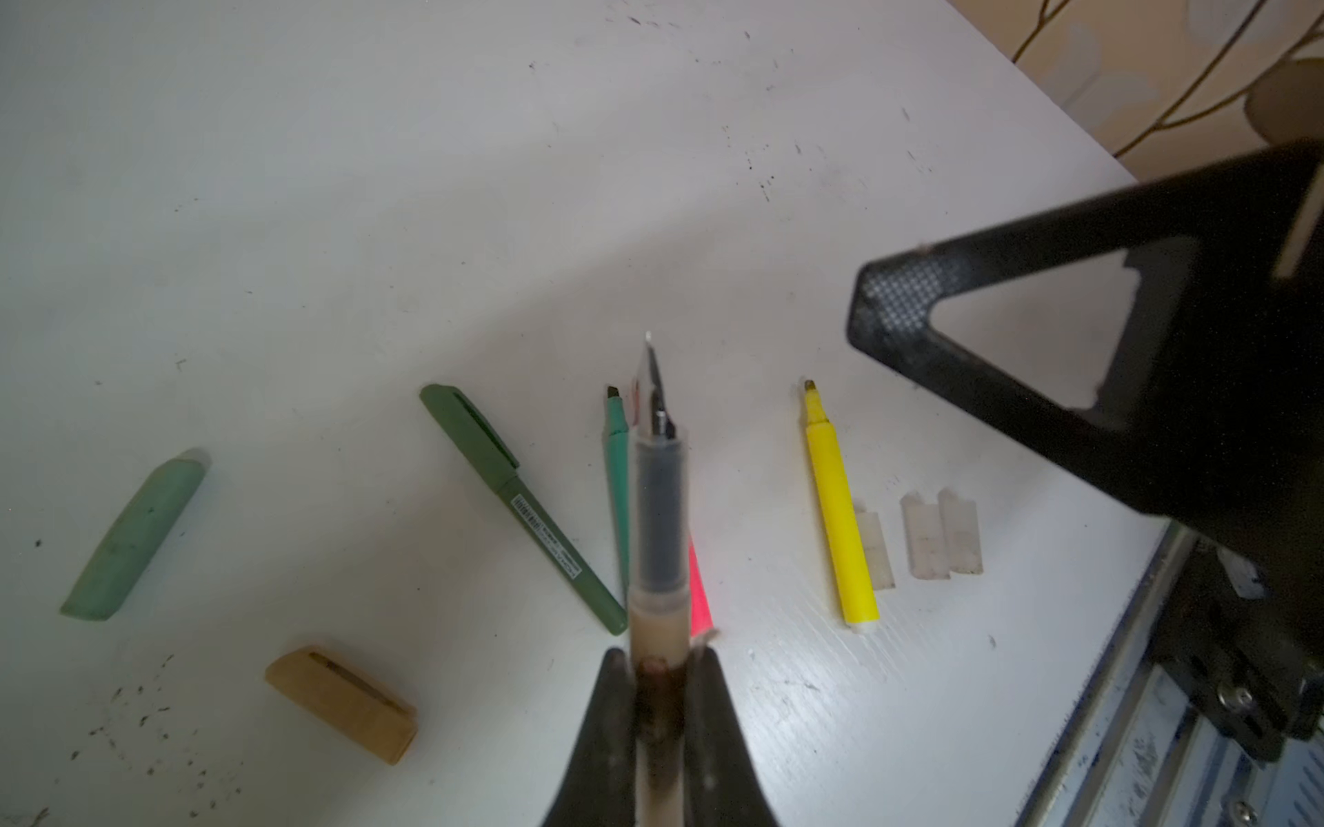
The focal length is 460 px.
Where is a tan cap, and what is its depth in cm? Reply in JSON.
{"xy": [343, 705], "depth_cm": 17.0}
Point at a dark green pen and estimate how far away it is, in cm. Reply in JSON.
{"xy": [523, 508], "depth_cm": 20.4}
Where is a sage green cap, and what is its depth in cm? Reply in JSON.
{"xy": [136, 536], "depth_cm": 17.3}
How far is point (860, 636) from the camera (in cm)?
22.5
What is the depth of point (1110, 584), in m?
0.265
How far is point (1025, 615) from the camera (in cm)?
24.7
